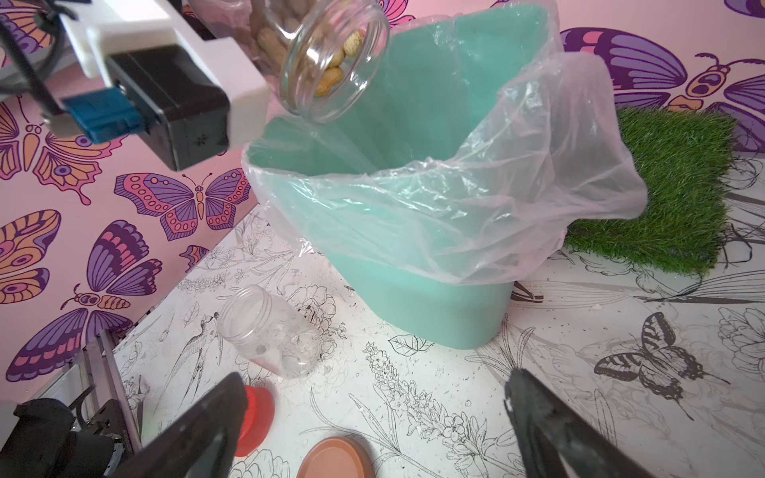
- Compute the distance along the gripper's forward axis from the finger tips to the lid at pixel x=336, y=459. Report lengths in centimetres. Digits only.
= 9.1
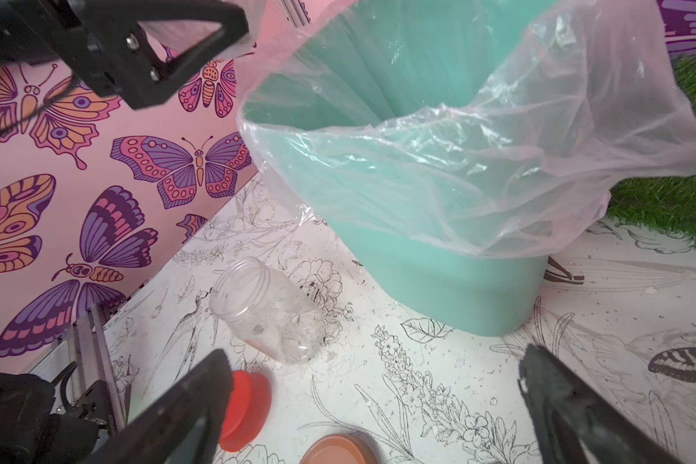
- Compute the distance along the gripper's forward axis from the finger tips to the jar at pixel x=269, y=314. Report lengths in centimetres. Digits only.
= 15.6
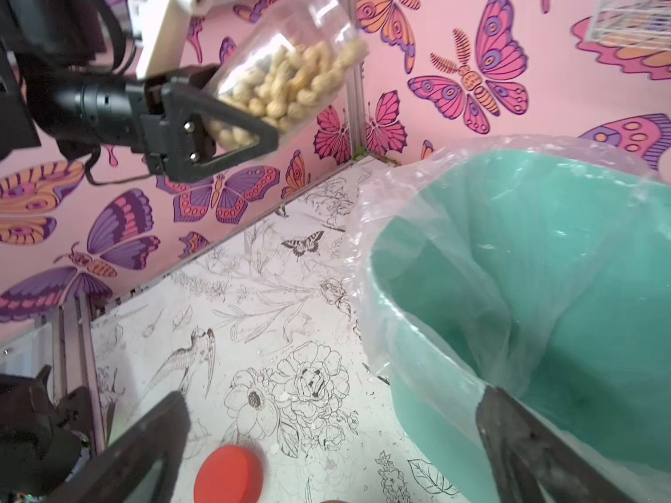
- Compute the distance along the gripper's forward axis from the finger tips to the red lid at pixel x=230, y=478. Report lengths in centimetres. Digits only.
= 12.4
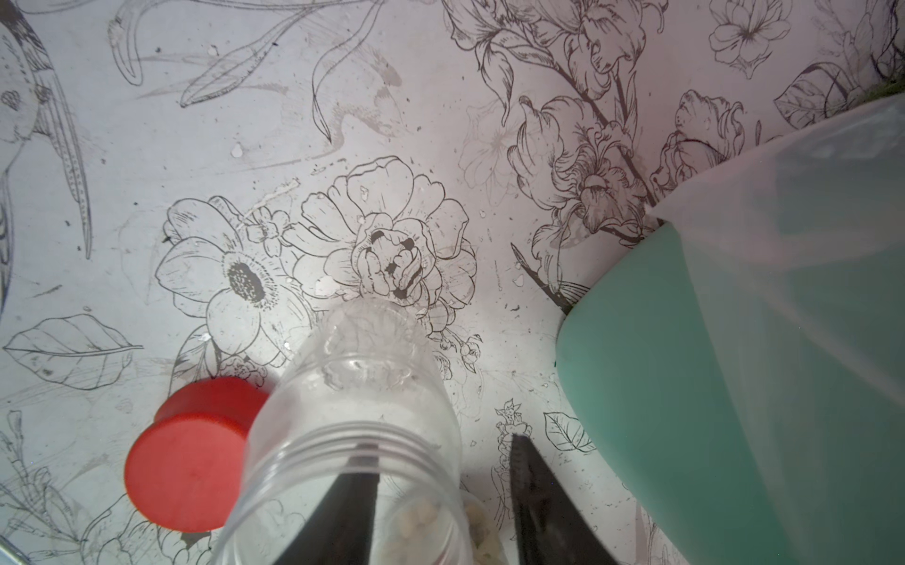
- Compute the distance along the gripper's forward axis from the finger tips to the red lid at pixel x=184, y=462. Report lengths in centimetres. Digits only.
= 4.1
